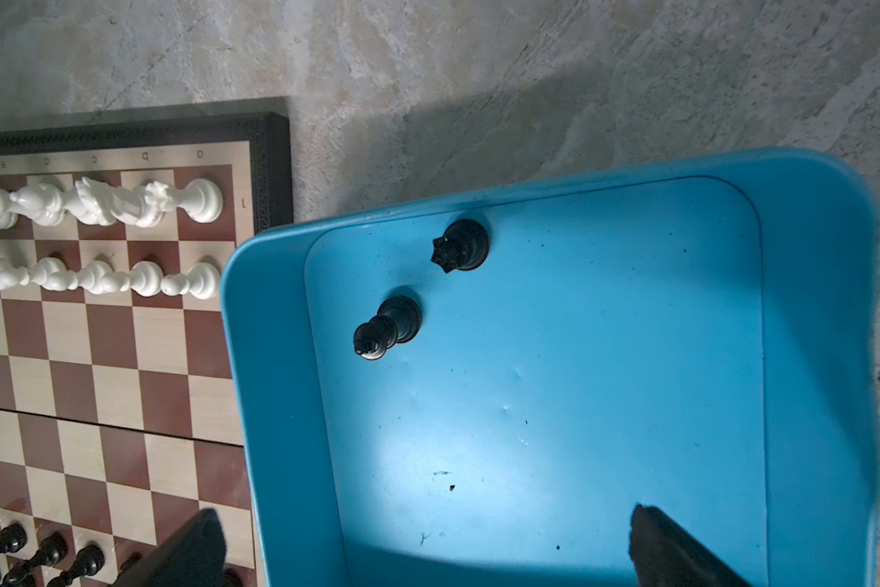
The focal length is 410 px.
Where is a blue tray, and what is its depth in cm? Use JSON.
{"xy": [645, 361], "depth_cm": 16.1}
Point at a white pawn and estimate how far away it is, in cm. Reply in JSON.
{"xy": [198, 282], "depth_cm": 18.3}
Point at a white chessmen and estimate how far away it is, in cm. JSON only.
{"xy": [101, 204], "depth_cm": 17.1}
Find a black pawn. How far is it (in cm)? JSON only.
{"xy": [89, 559], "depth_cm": 23.4}
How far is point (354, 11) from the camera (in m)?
0.173
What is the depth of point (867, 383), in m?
0.097
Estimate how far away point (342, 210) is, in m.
0.188
